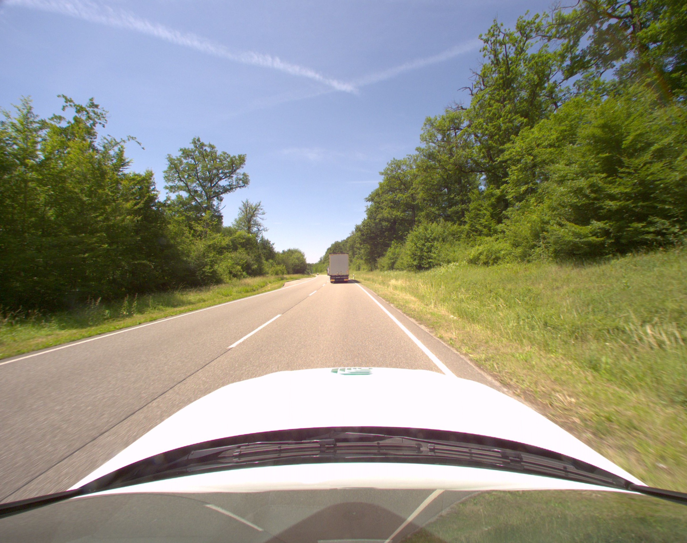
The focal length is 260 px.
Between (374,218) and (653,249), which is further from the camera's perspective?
(374,218)

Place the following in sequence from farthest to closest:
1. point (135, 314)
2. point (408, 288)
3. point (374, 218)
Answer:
1. point (374, 218)
2. point (408, 288)
3. point (135, 314)

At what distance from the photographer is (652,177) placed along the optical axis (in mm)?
7896

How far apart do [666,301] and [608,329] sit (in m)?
1.05

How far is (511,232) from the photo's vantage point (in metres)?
15.7

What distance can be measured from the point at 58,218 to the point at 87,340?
1093 cm

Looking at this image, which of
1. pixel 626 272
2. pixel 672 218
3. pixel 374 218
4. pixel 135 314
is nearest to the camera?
pixel 626 272

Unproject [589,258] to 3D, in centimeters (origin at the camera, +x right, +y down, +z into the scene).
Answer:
(888, -42, 944)

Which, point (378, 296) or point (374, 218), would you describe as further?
point (374, 218)

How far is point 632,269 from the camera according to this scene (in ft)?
23.8

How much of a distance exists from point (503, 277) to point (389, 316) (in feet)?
22.0

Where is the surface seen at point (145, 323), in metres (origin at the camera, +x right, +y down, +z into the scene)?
(-6.75, 1.74, 8.57)

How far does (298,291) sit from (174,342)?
15028 millimetres

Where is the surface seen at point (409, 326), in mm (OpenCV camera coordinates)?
(1669, 1510, 6984)

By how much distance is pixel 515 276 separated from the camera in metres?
11.5

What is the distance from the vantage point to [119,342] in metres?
6.00

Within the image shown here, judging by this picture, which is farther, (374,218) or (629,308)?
(374,218)

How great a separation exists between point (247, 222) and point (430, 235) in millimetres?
66264

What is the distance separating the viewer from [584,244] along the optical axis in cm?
995

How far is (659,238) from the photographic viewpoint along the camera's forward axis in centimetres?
808

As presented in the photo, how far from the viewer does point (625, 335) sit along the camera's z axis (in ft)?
16.4

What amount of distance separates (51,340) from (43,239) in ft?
21.8

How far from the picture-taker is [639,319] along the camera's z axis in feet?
17.0
